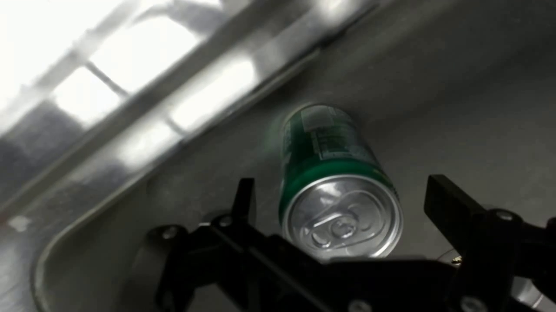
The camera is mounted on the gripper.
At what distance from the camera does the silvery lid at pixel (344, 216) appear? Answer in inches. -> 5.6 in.
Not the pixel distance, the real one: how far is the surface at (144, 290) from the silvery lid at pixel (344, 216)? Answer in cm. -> 8.7 cm.
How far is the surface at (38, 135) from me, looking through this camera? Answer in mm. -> 104 mm.
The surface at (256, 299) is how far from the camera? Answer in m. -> 0.101 m.
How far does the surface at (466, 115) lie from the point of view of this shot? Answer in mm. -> 224 mm.
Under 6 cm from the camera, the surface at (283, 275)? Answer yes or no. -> No.
